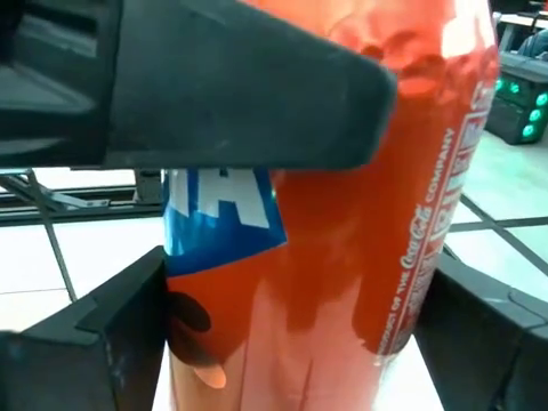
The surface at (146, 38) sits 44 mm from the camera.
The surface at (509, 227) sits 2129 mm from the camera.
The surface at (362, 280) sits 70 mm from the camera.
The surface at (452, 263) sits 95 mm from the camera.
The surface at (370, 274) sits 70 mm from the camera.
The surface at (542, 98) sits 3002 mm from the camera.
